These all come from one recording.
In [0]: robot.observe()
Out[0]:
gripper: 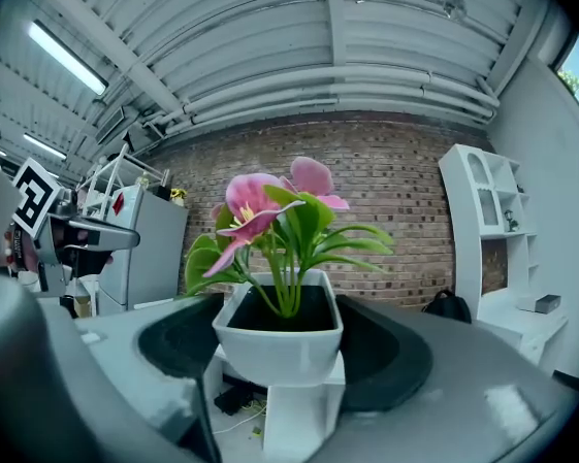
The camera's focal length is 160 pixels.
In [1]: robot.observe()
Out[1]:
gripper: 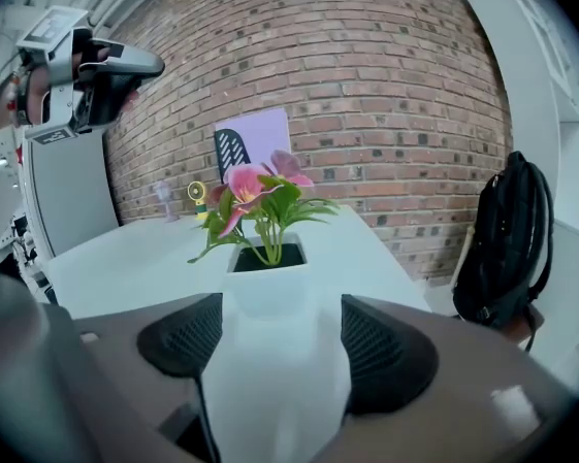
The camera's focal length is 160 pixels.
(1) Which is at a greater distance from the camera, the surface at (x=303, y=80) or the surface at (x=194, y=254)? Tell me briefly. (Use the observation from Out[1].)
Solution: The surface at (x=303, y=80) is farther.
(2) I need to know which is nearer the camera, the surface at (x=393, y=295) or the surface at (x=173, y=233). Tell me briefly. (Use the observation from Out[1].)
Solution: The surface at (x=393, y=295) is closer.
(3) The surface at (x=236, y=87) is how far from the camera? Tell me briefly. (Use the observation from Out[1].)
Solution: 0.42 m from the camera.
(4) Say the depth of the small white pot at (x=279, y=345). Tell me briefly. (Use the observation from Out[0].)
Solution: Roughly 0.07 m from the viewpoint.
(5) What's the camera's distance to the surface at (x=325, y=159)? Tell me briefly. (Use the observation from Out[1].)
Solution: Somewhere near 0.50 m.
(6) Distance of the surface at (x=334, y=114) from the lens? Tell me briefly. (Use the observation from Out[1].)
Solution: Estimated at 0.44 m.
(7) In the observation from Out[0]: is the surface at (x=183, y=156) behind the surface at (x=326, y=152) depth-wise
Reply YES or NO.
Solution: YES
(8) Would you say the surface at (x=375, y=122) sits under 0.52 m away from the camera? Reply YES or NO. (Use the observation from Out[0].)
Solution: NO
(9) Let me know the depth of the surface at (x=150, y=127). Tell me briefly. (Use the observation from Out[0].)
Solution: It's 1.28 m away.
